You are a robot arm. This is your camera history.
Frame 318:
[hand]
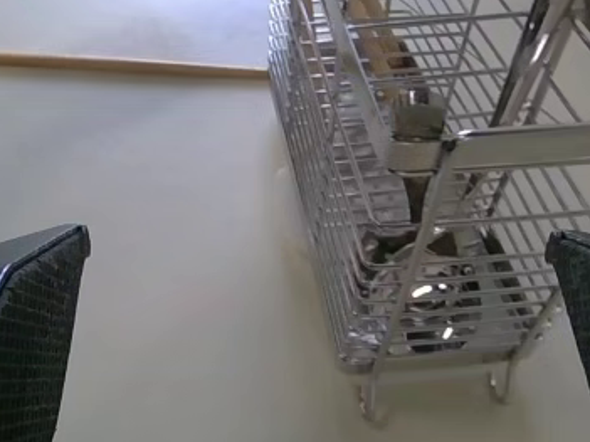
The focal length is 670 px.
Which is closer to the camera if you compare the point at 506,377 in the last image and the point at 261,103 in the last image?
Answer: point at 506,377 in the last image
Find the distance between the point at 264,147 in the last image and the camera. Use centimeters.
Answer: 37.0
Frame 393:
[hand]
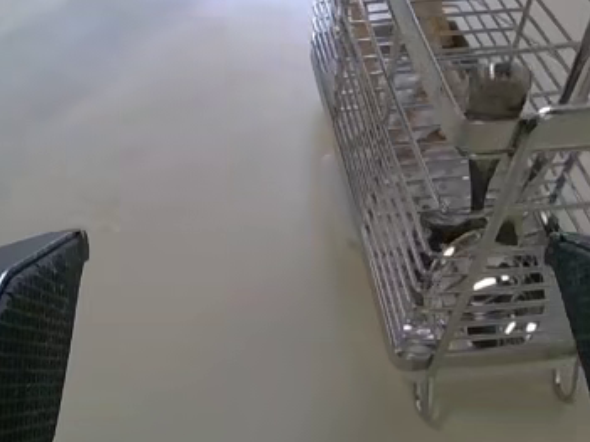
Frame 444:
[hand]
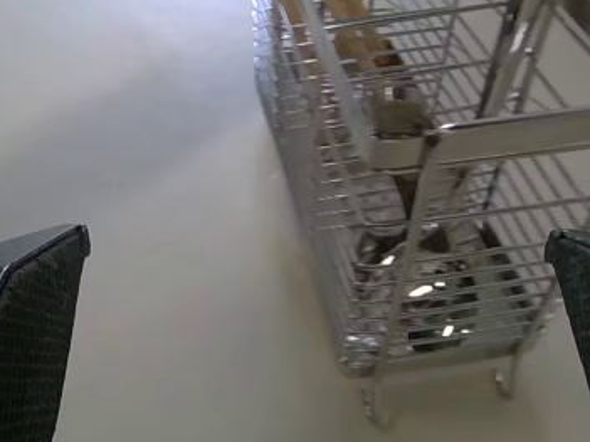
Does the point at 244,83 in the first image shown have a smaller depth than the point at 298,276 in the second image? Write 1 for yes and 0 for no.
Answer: 0
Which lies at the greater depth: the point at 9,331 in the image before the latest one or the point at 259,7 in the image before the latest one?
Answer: point at 259,7 in the image before the latest one
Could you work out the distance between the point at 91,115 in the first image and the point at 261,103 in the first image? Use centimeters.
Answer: 10.0
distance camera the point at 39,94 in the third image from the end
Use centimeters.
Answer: 38.8
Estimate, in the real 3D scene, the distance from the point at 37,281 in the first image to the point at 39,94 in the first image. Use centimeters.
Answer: 34.4
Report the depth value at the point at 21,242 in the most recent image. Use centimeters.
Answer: 8.4
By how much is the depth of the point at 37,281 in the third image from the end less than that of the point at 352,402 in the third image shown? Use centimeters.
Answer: 19.2
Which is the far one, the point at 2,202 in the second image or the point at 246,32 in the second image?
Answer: point at 246,32 in the second image
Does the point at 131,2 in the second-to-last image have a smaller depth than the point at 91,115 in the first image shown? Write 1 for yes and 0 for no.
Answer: 0
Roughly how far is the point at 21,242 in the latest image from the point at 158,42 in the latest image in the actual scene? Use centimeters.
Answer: 37.4
